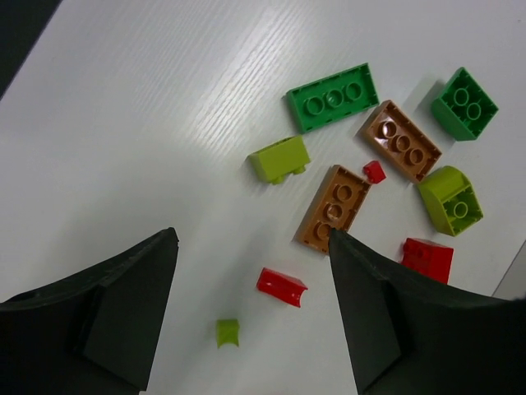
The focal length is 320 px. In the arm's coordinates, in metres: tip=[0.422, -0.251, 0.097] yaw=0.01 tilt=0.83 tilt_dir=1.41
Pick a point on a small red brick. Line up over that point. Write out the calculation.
Small red brick: pixel (281, 285)
Where the gripper would land: (234, 216)
Error right in the picture: about 0.033 m
Error up in the picture: about -0.050 m
Picture right, in the arm's axes = (cos(yaw), sin(yaw)) = (cos(0.01), sin(0.01)) = (1.000, 0.010)
Picture up, in the arm's axes = (-sin(yaw), cos(yaw)) = (-0.010, 1.000)
Move = error right * picture right + error up * picture up = 0.033 * (1.000, 0.010) + (-0.050) * (-0.010, 1.000) = (0.034, -0.050) m
Goal = tip + move = (0.422, -0.251) + (0.034, -0.050) = (0.456, -0.301) m
Length of the move = sqrt(0.034^2 + (-0.050)^2) = 0.060 m
Lined up to begin with (within 0.02 m)? 0.060 >= 0.02, so no
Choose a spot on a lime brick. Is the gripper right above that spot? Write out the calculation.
Lime brick: pixel (279, 159)
Where the gripper would land: (234, 216)
Error right in the picture: about 0.027 m
Error up in the picture: about 0.040 m
Picture right, in the arm's axes = (cos(yaw), sin(yaw)) = (cos(0.01), sin(0.01)) = (1.000, 0.010)
Picture up, in the arm's axes = (-sin(yaw), cos(yaw)) = (-0.010, 1.000)
Move = error right * picture right + error up * picture up = 0.027 * (1.000, 0.010) + 0.040 * (-0.010, 1.000) = (0.027, 0.040) m
Goal = tip + move = (0.422, -0.251) + (0.027, 0.040) = (0.449, -0.211) m
Length of the move = sqrt(0.027^2 + 0.040^2) = 0.048 m
Lined up (within 0.02 m)? 0.048 >= 0.02, so no
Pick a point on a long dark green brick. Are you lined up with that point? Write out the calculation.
Long dark green brick: pixel (333, 98)
Where the gripper would land: (234, 216)
Error right in the picture: about 0.074 m
Error up in the picture: about 0.086 m
Picture right, in the arm's axes = (cos(yaw), sin(yaw)) = (cos(0.01), sin(0.01)) = (1.000, 0.010)
Picture up, in the arm's axes = (-sin(yaw), cos(yaw)) = (-0.010, 1.000)
Move = error right * picture right + error up * picture up = 0.074 * (1.000, 0.010) + 0.086 * (-0.010, 1.000) = (0.073, 0.087) m
Goal = tip + move = (0.422, -0.251) + (0.073, 0.087) = (0.495, -0.164) m
Length of the move = sqrt(0.073^2 + 0.087^2) = 0.114 m
Lined up (within 0.02 m)? 0.114 >= 0.02, so no
